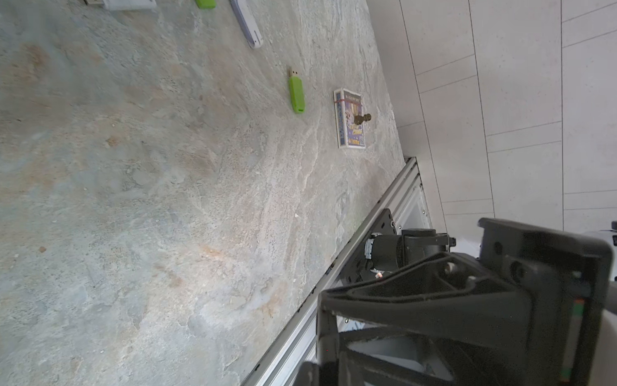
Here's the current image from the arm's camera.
Input: how far away is pixel [27, 86] from the camera in this shot
Options: 10.4 cm | 5.3 cm | 39.7 cm | 20.3 cm
Output: 20.3 cm
Input: Let me know the depth of pixel [332, 123].
Options: 22.0 cm | 10.6 cm | 45.5 cm
Output: 45.5 cm
Input: which is deeper pixel [180, 44] or pixel [334, 244]
Options: pixel [334, 244] | pixel [180, 44]
Output: pixel [334, 244]
Input: Depth-wise, pixel [311, 188] or pixel [369, 195]: which comes first?
Options: pixel [311, 188] | pixel [369, 195]
Output: pixel [311, 188]
Input: Could you figure out which of pixel [72, 102] and the small printed box seen at [350, 118] is farther away?
Options: the small printed box seen at [350, 118] | pixel [72, 102]
Output: the small printed box seen at [350, 118]
Input: How far is the small printed box seen at [350, 118] from pixel [72, 102]?
Options: 50.1 cm | 34.6 cm
Output: 34.6 cm
